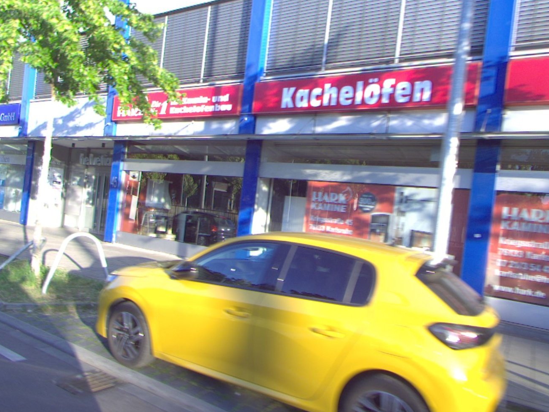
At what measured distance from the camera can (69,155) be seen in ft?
54.9

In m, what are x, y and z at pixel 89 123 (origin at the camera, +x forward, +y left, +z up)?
(13.34, 5.81, 2.47)

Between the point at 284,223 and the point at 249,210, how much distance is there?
1.33 meters

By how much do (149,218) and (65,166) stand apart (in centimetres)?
561

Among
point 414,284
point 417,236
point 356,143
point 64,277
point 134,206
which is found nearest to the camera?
point 414,284

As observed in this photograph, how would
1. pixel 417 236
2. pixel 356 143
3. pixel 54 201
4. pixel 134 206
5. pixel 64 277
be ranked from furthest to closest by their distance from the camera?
1. pixel 54 201
2. pixel 134 206
3. pixel 356 143
4. pixel 417 236
5. pixel 64 277

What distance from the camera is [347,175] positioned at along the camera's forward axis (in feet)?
28.9

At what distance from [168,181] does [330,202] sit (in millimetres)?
6768

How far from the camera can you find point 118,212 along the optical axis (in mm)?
12842

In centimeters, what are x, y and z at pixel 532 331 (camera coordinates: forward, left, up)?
(666, -425, -199)

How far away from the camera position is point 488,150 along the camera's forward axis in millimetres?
7270

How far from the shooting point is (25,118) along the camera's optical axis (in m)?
15.3

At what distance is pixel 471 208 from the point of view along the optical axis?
733cm

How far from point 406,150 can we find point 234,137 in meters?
3.67

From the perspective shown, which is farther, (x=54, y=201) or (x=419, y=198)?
(x=54, y=201)

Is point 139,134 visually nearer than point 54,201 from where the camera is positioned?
Yes

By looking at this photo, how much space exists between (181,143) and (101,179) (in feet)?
15.6

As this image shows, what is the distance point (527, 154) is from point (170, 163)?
28.4 ft

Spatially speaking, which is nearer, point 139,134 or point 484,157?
point 484,157

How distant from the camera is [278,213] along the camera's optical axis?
10.8 m

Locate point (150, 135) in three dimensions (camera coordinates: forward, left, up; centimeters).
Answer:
(1175, 344, 186)

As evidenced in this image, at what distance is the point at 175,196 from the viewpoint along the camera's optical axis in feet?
48.3

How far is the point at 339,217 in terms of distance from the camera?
889cm
